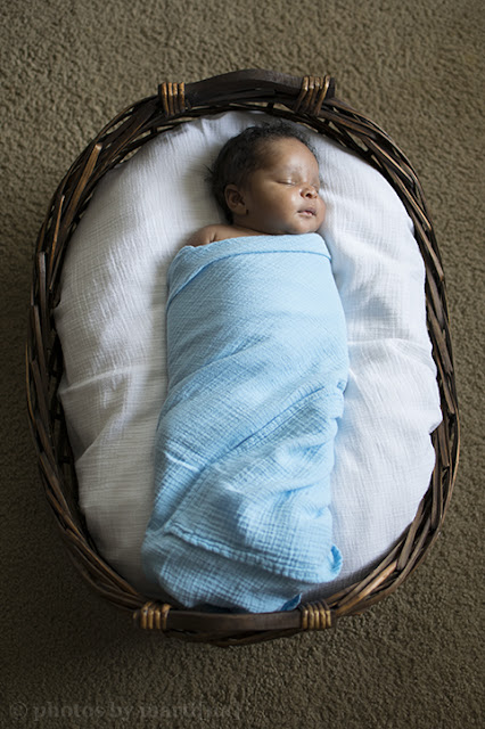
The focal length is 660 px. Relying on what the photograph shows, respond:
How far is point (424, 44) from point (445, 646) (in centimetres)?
125

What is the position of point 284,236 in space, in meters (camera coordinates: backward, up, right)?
(-1.03, 0.20, 0.06)

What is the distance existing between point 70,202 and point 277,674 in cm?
85

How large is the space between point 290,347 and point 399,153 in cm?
43

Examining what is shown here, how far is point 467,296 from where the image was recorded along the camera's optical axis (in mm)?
1328

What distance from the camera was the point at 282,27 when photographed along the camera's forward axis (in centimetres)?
146

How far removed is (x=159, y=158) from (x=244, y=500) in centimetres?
61

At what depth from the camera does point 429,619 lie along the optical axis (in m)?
1.16

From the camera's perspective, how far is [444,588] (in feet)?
3.86

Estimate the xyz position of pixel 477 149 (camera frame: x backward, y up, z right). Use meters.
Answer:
(-1.42, 0.46, 0.51)

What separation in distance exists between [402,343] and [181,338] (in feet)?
1.10

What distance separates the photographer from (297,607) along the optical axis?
835 mm

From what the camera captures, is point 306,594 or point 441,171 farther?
point 441,171

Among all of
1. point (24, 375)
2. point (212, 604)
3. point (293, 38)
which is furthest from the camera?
point (293, 38)

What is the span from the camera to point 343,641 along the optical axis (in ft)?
3.76

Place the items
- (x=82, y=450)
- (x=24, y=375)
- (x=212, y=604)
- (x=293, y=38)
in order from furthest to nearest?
(x=293, y=38) → (x=24, y=375) → (x=82, y=450) → (x=212, y=604)

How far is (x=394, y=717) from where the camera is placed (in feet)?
3.64

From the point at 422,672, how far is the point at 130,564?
1.90 ft

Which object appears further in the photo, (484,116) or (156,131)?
(484,116)

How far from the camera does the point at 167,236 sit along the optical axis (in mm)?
1073

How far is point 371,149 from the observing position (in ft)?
3.65

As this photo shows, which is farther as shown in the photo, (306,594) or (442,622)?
(442,622)

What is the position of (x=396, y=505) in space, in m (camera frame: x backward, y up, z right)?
(-0.91, -0.19, 0.21)
